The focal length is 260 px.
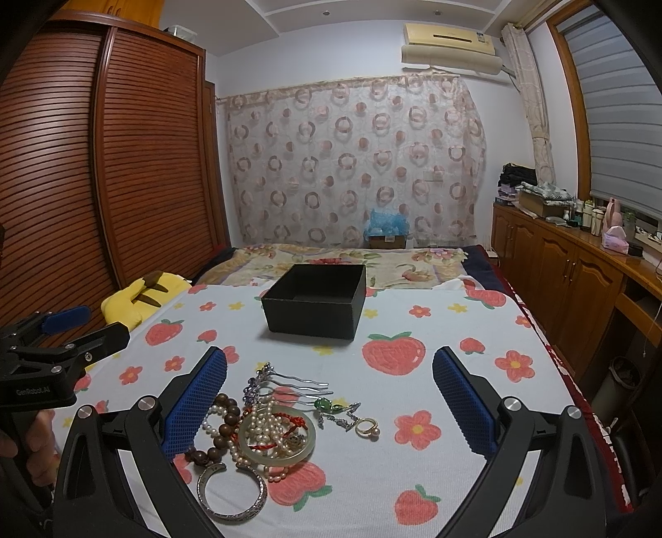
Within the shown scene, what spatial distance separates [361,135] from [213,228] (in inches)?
55.20

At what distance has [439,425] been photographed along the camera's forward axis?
197mm

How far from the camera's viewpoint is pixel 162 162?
0.917 m

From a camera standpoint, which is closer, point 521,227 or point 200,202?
point 200,202

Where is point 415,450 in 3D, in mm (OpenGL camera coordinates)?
(75, -150, -178)

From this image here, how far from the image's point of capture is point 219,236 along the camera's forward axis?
4.718 ft

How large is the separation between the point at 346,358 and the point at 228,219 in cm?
244.0

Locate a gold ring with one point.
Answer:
(365, 426)

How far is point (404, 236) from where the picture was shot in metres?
1.995

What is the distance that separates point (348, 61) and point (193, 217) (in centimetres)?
185.8

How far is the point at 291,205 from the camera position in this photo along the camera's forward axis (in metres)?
2.223

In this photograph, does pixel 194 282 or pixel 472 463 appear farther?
pixel 194 282

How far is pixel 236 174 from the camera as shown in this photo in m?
2.177

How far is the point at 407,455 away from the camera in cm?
17.5

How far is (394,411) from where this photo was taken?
0.731 feet

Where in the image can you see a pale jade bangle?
(277, 439)

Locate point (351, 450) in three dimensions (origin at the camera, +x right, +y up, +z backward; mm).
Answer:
(20, -151, -188)

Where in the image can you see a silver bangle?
[232,492]

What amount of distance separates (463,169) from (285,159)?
154.6cm

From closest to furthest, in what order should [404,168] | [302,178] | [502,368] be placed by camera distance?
[502,368] < [404,168] < [302,178]
